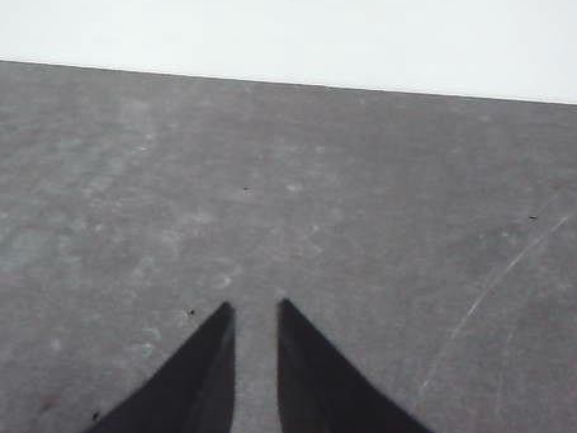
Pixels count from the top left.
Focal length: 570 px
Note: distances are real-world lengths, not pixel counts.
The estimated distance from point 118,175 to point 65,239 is four inches.
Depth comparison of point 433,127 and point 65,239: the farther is point 433,127.
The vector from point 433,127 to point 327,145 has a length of five inches.
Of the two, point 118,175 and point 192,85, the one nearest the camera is point 118,175.
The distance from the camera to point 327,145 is twenty-two inches.
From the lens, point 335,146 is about twenty-two inches away.
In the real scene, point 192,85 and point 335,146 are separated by nine inches, point to point.
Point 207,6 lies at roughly twenty-seven inches from the camera.
